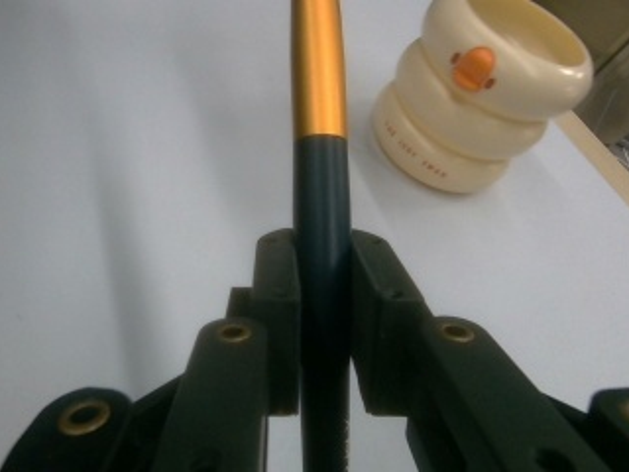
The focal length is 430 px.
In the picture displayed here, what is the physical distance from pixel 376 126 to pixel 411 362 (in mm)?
244

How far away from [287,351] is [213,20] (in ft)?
1.036

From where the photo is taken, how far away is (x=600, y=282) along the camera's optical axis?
0.306 m

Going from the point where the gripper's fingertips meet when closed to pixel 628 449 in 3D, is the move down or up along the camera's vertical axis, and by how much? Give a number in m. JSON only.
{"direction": "down", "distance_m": 0.018}

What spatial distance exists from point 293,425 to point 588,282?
0.234m

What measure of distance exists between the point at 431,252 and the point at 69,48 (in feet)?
0.834

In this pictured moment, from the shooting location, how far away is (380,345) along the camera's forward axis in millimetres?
72

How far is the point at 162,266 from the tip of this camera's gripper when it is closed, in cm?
10.9

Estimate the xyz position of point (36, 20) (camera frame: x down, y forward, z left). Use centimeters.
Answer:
(-13.5, 25.3, 17.5)

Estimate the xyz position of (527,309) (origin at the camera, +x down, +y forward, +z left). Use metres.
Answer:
(0.044, 0.266, -0.127)

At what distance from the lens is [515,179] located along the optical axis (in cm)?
34.0

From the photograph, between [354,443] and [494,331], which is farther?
[494,331]

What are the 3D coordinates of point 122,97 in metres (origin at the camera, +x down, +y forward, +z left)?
(-0.082, 0.244, 0.113)

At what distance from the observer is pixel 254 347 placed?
0.063 metres

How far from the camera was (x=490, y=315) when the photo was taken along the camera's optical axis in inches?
9.90

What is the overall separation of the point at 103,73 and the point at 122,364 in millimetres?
180

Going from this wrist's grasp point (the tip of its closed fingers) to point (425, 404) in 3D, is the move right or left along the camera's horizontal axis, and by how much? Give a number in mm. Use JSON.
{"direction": "right", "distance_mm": 18}

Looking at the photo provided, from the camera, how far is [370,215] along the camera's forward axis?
263 mm

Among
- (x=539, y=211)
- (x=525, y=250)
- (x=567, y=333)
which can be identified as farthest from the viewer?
(x=539, y=211)

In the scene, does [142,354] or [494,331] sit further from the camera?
[494,331]

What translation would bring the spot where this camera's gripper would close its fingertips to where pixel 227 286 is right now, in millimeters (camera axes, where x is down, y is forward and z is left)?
(17, 89, 41)

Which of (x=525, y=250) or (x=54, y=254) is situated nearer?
(x=54, y=254)

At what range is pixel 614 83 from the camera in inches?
55.77

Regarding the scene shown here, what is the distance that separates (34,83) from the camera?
22.6 centimetres

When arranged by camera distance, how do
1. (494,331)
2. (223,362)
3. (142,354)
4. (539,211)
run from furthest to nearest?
1. (539,211)
2. (494,331)
3. (142,354)
4. (223,362)

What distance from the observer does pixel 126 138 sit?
22.8cm

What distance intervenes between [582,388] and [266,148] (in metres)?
0.225
